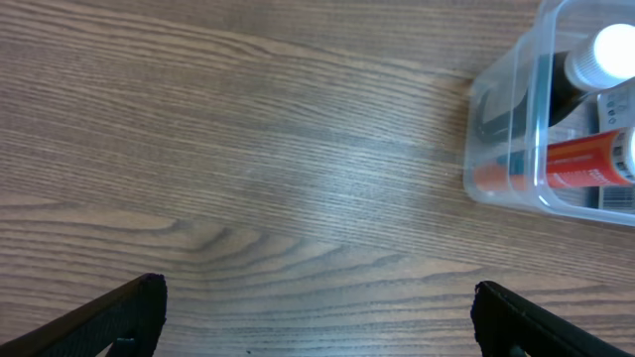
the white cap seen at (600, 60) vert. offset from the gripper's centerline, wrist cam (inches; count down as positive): -2
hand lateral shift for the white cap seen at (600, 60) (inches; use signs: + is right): +6
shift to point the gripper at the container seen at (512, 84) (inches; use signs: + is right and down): +5, -1
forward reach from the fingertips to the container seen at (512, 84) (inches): 6
